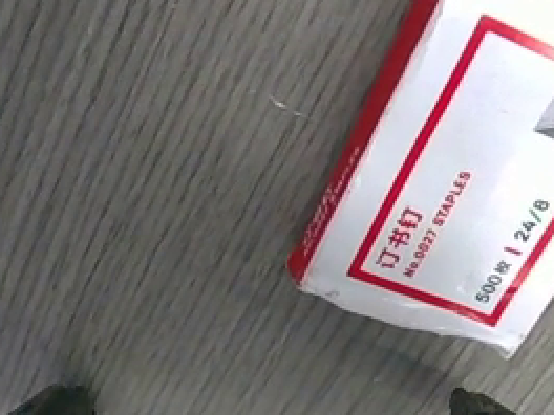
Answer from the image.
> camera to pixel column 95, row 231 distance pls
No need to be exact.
14 centimetres.
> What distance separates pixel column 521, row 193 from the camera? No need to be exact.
12 centimetres.
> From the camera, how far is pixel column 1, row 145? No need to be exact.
13 centimetres.
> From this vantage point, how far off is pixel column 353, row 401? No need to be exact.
15 centimetres.
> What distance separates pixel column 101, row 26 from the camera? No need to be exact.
12 centimetres.
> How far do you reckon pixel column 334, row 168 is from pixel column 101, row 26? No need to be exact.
4 centimetres.
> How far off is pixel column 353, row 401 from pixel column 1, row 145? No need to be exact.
8 centimetres.
